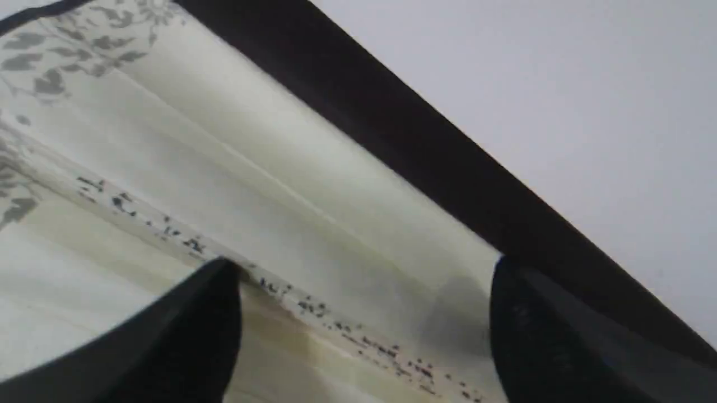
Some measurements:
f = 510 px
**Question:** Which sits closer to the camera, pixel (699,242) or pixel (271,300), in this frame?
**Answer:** Pixel (271,300)

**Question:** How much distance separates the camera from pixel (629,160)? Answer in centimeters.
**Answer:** 15.7cm

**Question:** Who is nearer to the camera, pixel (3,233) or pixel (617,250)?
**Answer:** Pixel (3,233)

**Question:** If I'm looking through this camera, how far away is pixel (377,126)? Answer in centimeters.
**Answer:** 14.5cm

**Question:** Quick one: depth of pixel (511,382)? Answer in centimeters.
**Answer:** 10.7cm

